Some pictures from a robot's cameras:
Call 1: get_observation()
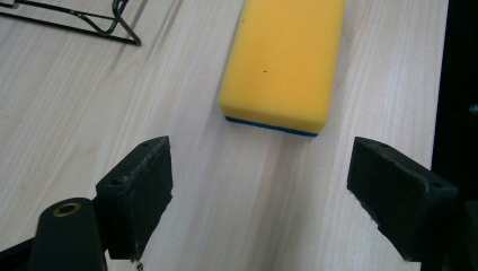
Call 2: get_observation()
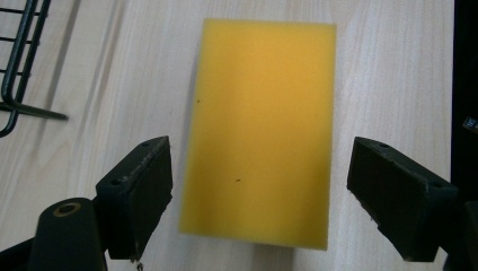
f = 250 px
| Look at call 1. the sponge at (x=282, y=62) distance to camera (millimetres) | 158 |
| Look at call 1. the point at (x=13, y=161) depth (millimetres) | 200 |
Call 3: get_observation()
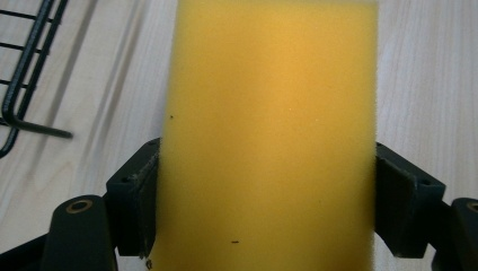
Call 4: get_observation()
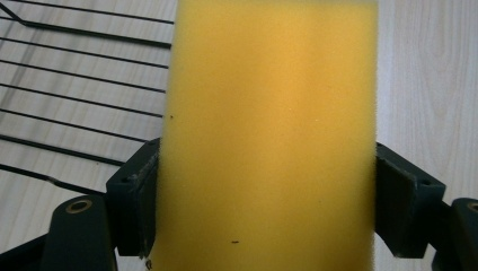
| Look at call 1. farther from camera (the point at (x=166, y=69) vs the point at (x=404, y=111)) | point at (x=166, y=69) |
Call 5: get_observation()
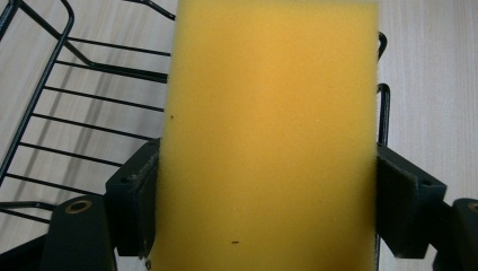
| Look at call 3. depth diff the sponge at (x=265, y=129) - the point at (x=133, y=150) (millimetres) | -71 |
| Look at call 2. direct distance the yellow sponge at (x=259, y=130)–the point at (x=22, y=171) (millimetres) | 158 |
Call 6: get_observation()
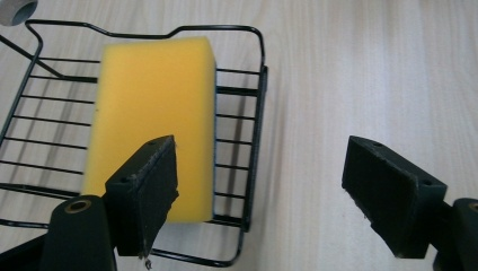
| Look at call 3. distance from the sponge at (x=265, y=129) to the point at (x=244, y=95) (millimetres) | 12 |
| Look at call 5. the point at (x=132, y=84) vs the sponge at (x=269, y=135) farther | point at (x=132, y=84) |
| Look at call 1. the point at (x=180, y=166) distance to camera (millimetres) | 183 |
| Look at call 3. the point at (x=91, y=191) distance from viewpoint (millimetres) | 137 |
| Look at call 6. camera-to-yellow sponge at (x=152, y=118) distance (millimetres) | 144 |
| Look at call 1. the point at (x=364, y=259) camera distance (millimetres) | 154 |
